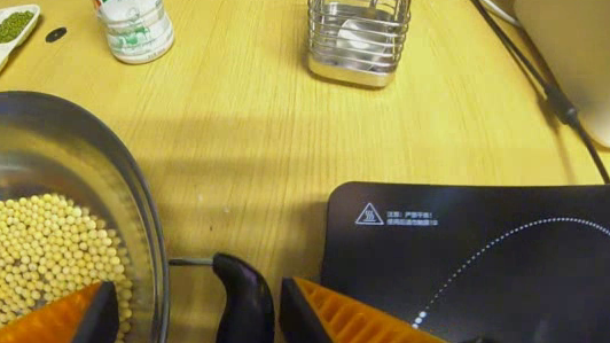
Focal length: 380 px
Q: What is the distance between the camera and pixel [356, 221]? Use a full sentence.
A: The estimated depth of pixel [356, 221] from the camera is 18.3 centimeters.
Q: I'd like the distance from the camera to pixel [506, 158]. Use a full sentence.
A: From the look of it, pixel [506, 158] is 26.7 centimeters from the camera.
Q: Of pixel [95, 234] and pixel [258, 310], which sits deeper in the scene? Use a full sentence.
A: Of the pair pixel [95, 234] and pixel [258, 310], the one farther out is pixel [95, 234].
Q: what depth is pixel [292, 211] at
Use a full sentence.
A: Pixel [292, 211] is at a depth of 23.9 centimeters.
